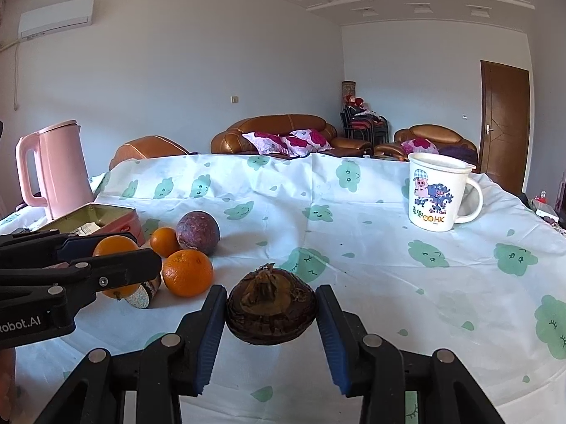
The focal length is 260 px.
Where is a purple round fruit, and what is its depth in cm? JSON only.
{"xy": [198, 231], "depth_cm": 26.2}
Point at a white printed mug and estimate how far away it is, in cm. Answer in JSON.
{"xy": [439, 179], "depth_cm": 27.1}
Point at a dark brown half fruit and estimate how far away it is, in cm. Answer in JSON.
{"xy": [271, 306], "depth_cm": 10.3}
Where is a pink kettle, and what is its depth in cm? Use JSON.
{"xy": [64, 186], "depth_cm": 43.2}
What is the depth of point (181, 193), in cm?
49.0
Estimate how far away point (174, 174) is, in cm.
52.4
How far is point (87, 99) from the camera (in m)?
1.729
